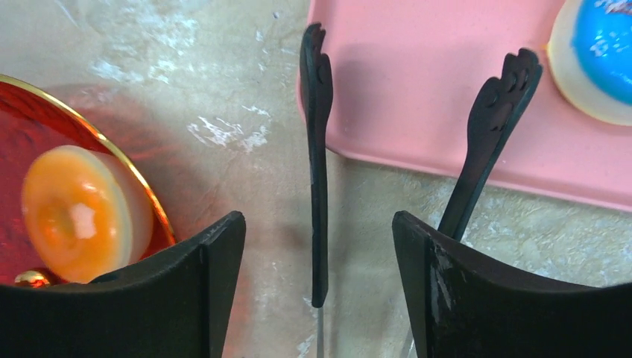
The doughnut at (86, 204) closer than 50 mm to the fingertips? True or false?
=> False.
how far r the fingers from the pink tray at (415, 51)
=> ~0.096 m.
